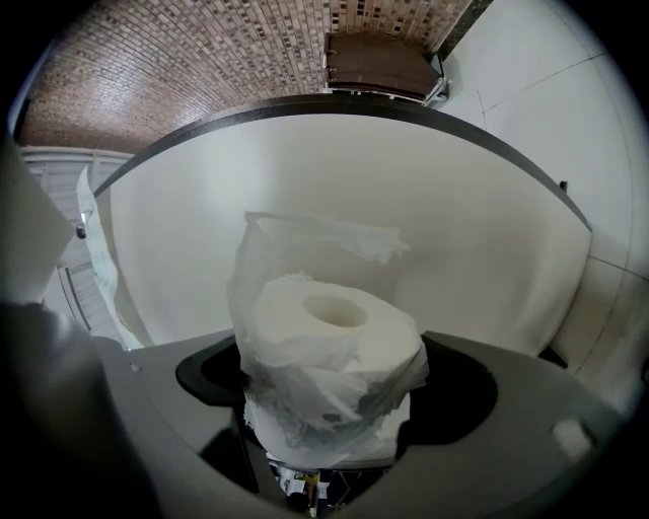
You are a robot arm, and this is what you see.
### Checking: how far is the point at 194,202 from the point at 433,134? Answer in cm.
Approx. 22.9 cm.

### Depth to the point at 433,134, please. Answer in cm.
Approx. 9.0 cm.

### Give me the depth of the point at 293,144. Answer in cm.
Approx. 10.5 cm.

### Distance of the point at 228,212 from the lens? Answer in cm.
Approx. 12.4 cm.

